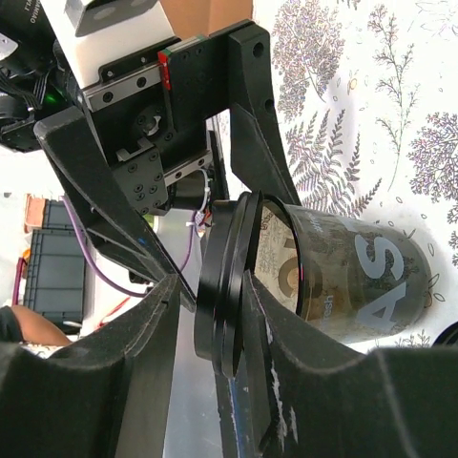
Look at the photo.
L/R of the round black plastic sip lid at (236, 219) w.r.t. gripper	Right
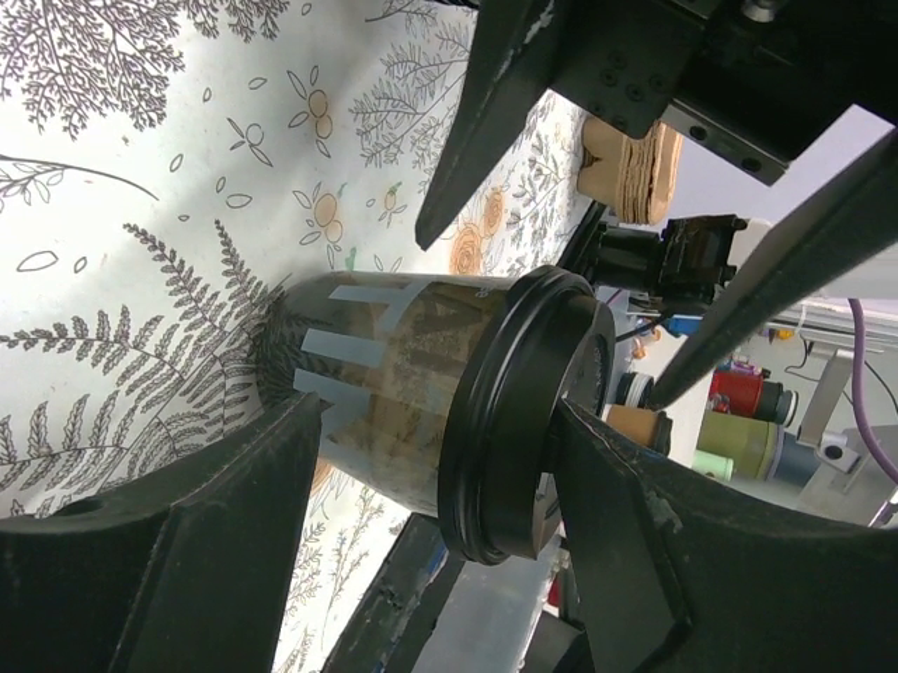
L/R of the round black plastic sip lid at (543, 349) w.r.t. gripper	Right
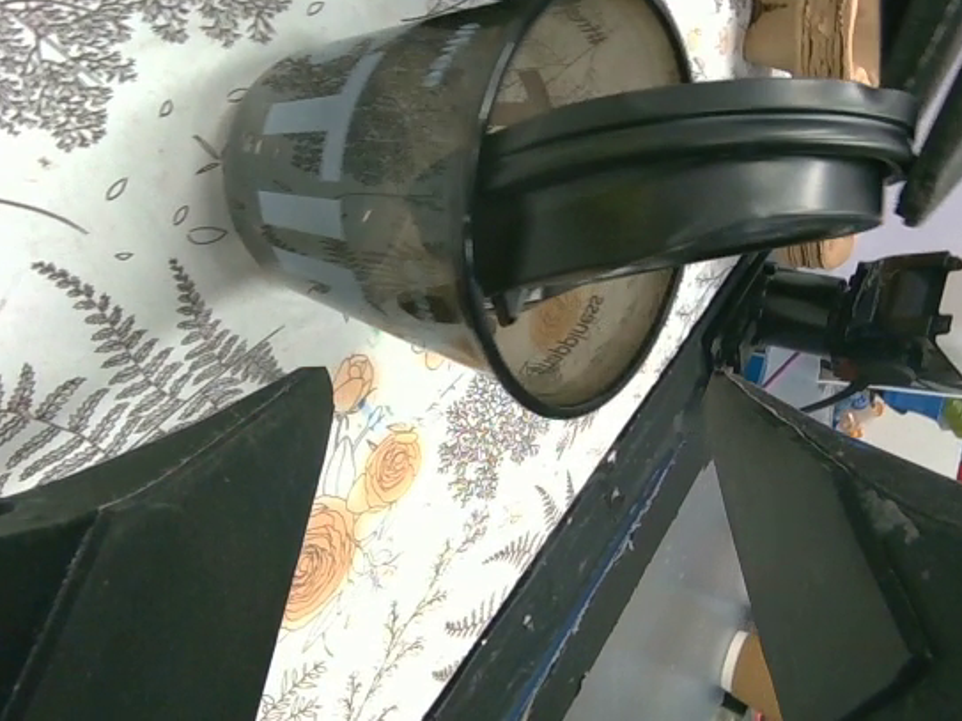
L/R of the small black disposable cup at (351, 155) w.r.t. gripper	Left
